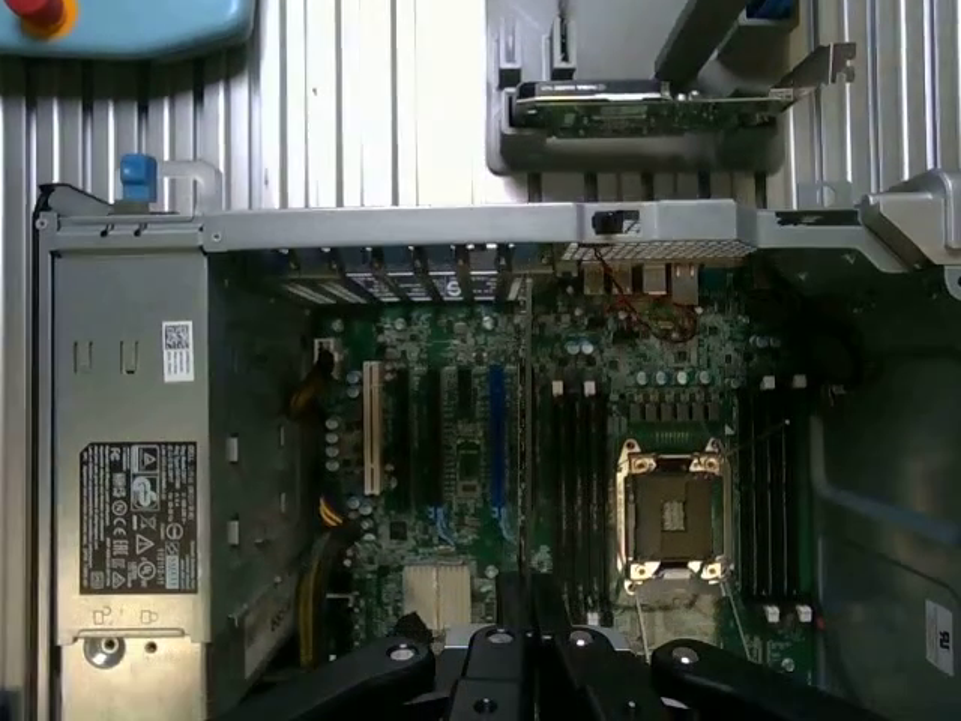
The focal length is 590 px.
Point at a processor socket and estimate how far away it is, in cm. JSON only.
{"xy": [671, 494], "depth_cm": 39.2}
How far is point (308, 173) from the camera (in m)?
0.418
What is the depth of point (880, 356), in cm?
31.7
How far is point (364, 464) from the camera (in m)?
0.395
